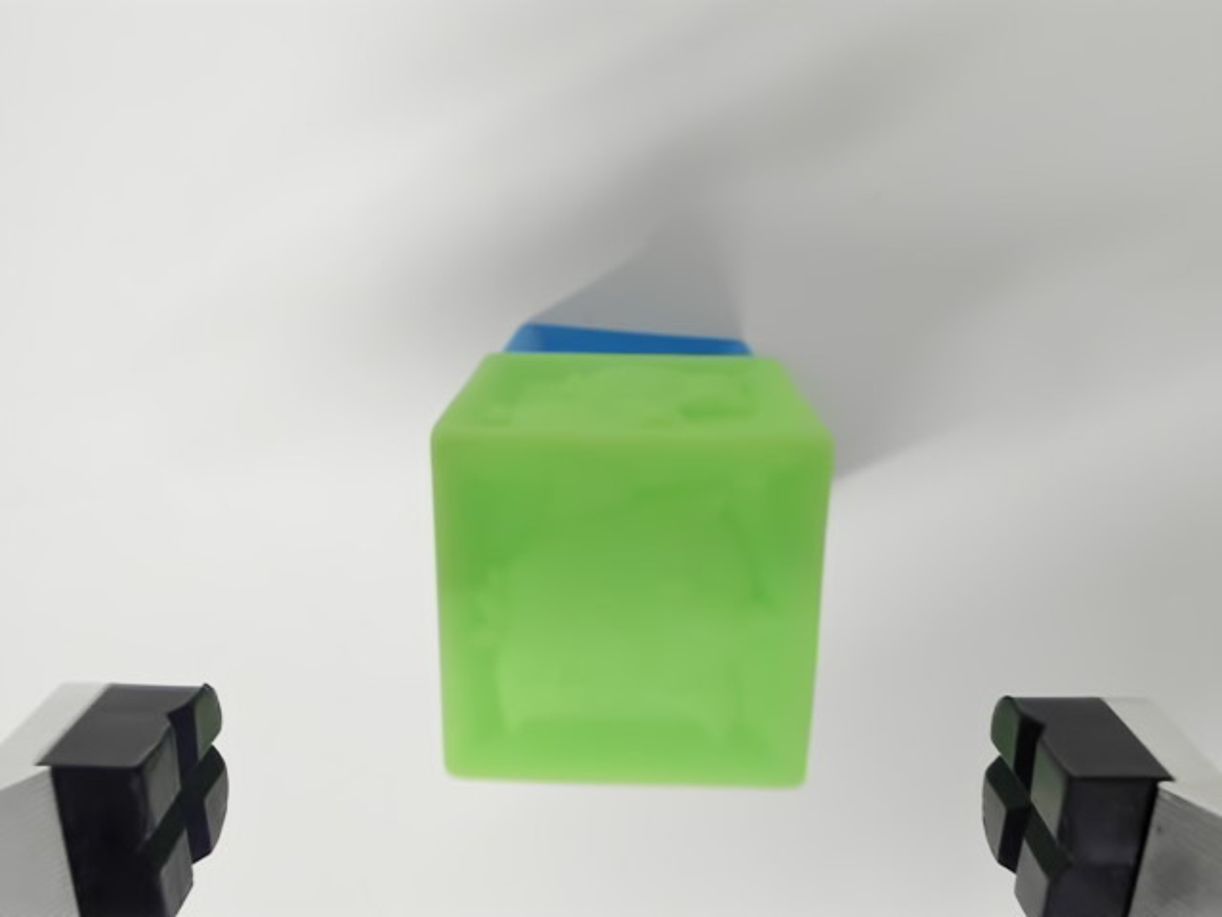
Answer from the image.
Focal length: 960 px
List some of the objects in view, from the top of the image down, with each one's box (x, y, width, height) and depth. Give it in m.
- blue block: [506, 323, 244, 32], 0.223 m
- green cube: [433, 353, 399, 432], 0.130 m

